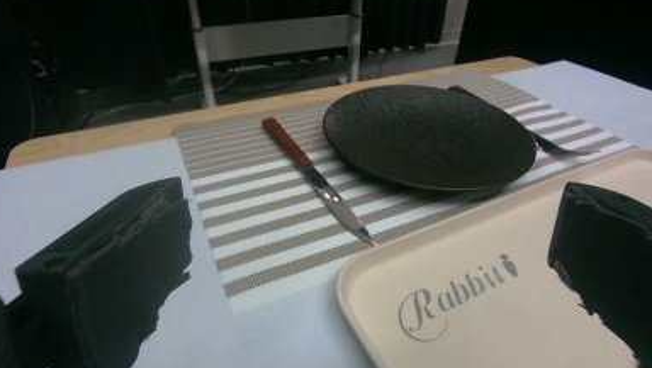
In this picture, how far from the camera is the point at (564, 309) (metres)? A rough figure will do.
Approx. 0.23 m.

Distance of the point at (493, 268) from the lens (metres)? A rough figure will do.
Approx. 0.25 m.

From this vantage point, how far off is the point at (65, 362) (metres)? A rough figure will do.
Approx. 0.06 m.

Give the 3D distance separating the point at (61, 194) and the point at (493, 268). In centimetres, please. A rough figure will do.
Approx. 35 cm.

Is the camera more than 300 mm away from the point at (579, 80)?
Yes.

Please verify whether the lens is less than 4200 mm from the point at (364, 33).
Yes.

